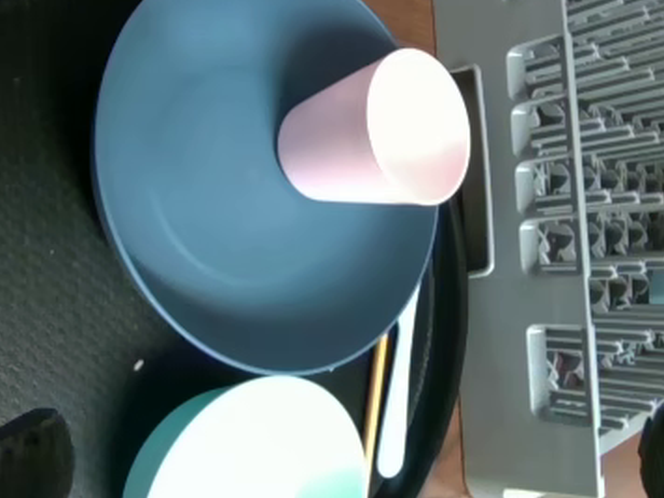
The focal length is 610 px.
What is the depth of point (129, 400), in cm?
27.3
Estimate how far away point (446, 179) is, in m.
0.312
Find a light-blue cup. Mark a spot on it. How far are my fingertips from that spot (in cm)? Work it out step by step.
Where the fingertips would meet: at (353, 436), depth ≈ 9.5 cm
Light-blue cup: at (249, 470), depth ≈ 30.6 cm
Ahead = object depth − fingertip depth = 30.6 − 9.5 = 21.1 cm
Right of the fingertips ≈ -5.5 cm
Down from the fingertips ≈ 9.2 cm
Total distance = √(ahead² + right² + down²) = √(21.1² + (-5.5)² + 9.2²) = 23.7 cm
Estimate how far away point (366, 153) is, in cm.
27.4
